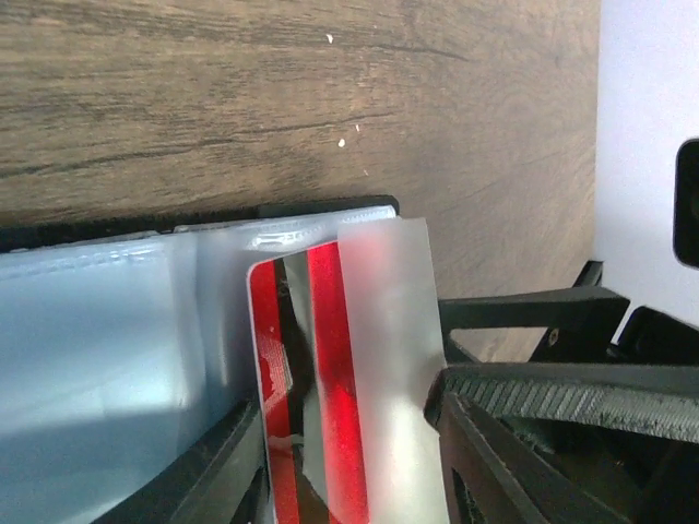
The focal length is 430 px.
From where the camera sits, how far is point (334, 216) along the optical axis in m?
0.10

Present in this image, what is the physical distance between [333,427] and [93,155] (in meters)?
0.07

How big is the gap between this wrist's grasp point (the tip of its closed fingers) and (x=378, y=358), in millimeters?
17

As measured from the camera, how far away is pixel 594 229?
47.1cm

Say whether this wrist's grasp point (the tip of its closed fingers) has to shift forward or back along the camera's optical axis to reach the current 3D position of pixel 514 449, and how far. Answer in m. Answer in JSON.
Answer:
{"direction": "back", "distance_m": 0.029}

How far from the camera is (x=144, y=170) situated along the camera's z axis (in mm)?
78

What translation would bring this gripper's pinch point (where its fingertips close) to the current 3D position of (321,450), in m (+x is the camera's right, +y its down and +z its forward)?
(-0.008, 0.008, 0.002)

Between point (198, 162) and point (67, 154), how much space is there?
0.93 inches

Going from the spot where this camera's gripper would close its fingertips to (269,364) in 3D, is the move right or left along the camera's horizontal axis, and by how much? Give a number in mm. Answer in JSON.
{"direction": "left", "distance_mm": 17}

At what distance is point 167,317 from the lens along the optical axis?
73 millimetres

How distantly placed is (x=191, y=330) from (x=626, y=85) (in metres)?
0.53

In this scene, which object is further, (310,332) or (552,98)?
(552,98)

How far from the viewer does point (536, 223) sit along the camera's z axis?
0.29 m

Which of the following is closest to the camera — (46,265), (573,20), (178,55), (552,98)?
(46,265)

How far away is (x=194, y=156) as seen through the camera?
86 mm

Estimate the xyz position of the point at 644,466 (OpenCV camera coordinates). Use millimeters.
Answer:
(89, 61, 129)

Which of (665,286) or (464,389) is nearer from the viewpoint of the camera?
(464,389)

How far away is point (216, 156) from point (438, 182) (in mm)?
102

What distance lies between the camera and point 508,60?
22.1cm

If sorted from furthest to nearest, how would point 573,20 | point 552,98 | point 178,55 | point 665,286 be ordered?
point 665,286 → point 573,20 → point 552,98 → point 178,55

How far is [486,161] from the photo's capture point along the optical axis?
0.21 metres

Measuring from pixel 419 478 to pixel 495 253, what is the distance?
0.474 ft

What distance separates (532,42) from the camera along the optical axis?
251 mm

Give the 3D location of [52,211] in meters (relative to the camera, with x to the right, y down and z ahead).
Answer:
(-0.048, -0.009, 0.067)

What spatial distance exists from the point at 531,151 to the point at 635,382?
0.664 ft

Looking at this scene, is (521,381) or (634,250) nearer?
(521,381)

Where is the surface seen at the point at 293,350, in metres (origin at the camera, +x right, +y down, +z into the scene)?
(-0.013, 0.018, 0.090)
